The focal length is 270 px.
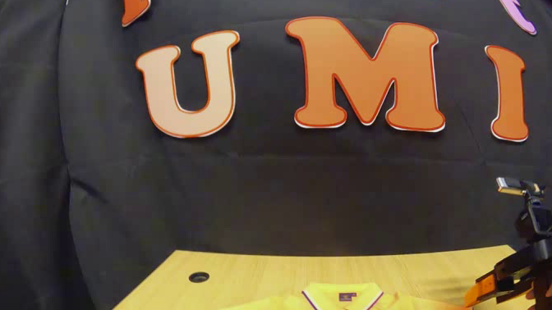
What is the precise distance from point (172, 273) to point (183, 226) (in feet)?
0.639

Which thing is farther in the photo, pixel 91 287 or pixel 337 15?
pixel 91 287

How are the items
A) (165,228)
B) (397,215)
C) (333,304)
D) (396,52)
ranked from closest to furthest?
(333,304)
(396,52)
(397,215)
(165,228)

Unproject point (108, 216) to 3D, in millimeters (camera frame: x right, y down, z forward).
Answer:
(-507, 195, 660)

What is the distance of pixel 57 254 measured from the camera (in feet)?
1.754

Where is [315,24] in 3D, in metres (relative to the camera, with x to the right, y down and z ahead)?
(0.103, -0.362, 0.557)

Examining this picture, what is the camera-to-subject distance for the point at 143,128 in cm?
69.3

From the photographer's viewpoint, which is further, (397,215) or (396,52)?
(397,215)

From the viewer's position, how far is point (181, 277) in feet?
1.792

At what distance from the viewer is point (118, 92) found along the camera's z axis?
2.190ft

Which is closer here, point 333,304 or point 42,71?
point 333,304

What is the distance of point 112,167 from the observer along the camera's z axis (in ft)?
2.179

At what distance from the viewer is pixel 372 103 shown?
563mm

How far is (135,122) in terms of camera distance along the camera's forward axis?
2.248ft

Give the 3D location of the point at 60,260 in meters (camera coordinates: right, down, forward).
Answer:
(-0.660, 0.333, 0.540)

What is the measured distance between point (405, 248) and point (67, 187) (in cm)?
103.2

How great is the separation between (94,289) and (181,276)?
16.97 inches

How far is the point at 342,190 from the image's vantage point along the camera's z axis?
2.077 ft

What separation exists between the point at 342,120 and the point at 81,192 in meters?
0.774

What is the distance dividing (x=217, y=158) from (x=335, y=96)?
347 mm

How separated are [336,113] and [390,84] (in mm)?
153

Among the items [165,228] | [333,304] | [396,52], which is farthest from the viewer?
[165,228]

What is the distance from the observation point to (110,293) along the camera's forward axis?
64.5 cm
